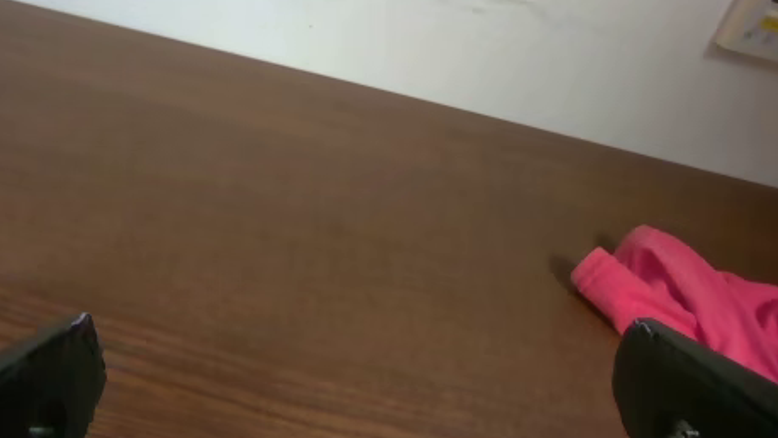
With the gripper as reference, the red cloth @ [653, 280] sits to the right.
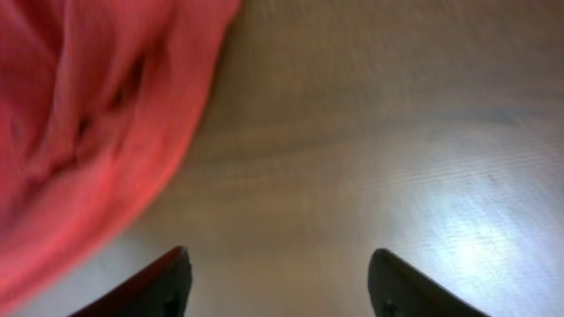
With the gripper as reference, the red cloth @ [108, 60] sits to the left.
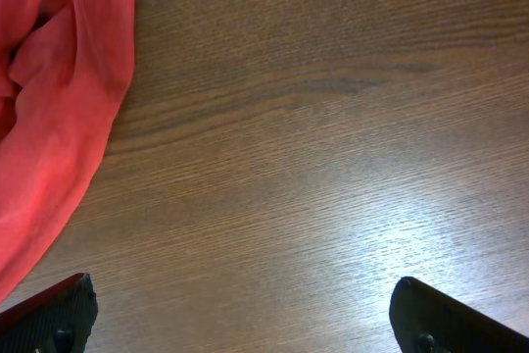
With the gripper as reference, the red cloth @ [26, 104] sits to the left.
